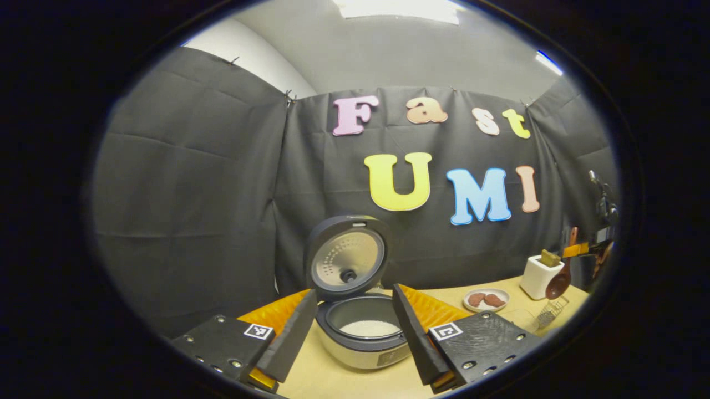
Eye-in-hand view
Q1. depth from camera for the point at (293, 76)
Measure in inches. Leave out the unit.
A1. 76.0

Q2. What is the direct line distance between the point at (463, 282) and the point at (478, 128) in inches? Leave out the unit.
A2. 40.6

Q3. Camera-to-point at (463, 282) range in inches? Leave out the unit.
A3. 28.2

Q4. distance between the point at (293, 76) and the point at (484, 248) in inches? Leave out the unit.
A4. 125.0

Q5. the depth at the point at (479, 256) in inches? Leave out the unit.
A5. 28.2

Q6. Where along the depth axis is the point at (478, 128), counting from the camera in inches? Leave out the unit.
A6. 32.0

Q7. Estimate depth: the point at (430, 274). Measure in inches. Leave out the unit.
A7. 30.5

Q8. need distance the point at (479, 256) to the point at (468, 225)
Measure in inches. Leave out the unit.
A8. 8.1

